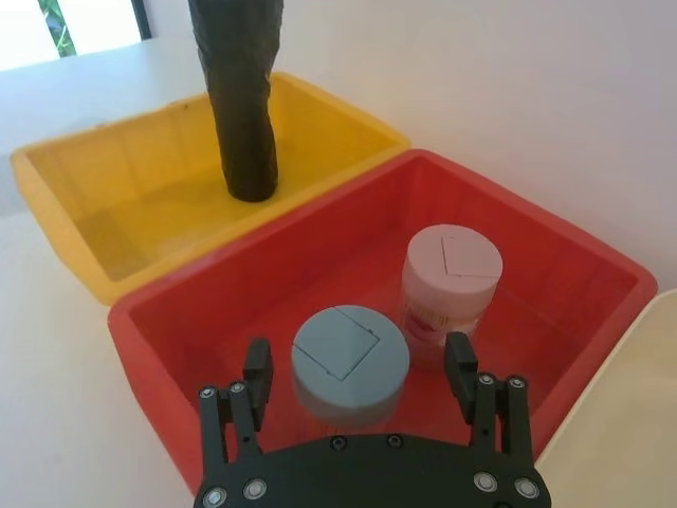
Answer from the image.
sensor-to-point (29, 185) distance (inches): 10.4
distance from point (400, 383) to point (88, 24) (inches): 63.1
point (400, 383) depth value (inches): 6.6
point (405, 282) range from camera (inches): 8.8
